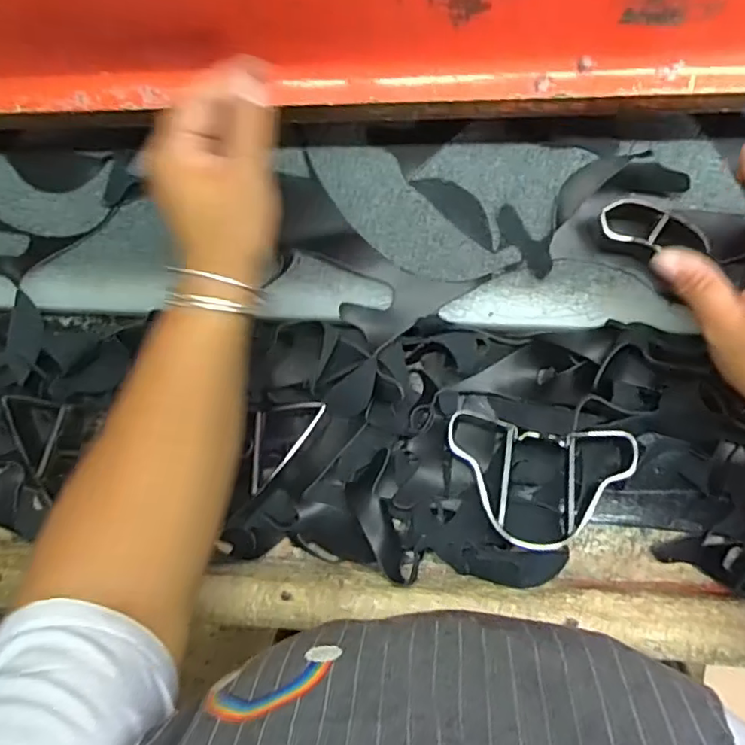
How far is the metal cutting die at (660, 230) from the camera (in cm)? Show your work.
Edge pixels: (599, 237), (710, 243)
Real size ≈ 7.9 cm
Apparent size = √((710 − 599)² + (243 − 237)²) = 111 px
Focal length ≈ 600 px
Depth = focal length × real size ÷ apparent size = 600 × 7.9 ÷ 111 = 42.7 cm
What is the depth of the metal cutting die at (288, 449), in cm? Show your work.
Edge pixels: (324, 403), (249, 493)
Real size ≈ 9.2 cm
Apparent size = √((324 − 249)² + (493 − 403)²) = 117 px
Depth = focal length × real size ÷ apparent size = 600 × 9.2 ÷ 117 = 47.2 cm
